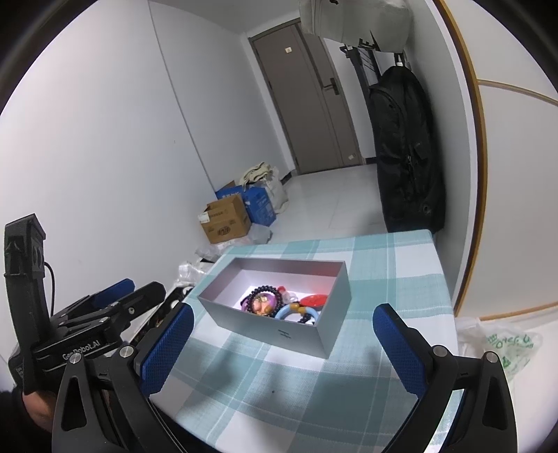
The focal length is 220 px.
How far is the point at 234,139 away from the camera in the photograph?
1.683 metres

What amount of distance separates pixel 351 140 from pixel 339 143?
14.5cm

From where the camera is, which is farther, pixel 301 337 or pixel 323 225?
pixel 323 225

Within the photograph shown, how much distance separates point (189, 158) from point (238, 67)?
1.390m

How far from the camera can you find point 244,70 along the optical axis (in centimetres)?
179.7

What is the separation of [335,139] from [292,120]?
0.567 metres

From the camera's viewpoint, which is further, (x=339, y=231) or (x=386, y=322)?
(x=339, y=231)

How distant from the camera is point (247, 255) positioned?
46.1 cm

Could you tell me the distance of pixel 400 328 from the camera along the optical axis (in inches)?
3.02

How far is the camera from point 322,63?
5.650 ft

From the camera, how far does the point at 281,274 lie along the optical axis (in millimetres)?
307

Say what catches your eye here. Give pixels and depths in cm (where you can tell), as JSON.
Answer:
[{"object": "light blue ring", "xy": [289, 310]}, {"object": "teal checked tablecloth", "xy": [296, 390], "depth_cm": 18.1}, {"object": "dark bead bracelet", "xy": [267, 291]}, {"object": "silver open box", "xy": [296, 335], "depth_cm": 19.9}]

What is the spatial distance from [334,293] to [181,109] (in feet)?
5.077

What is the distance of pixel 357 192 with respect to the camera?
1.653 meters

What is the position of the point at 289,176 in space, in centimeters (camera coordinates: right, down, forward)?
(7.3, -82.9, 266.3)

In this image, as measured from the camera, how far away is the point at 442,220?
0.431 m

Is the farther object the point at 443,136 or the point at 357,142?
the point at 357,142

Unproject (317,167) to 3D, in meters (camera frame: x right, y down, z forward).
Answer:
(0.411, -0.925, 2.531)
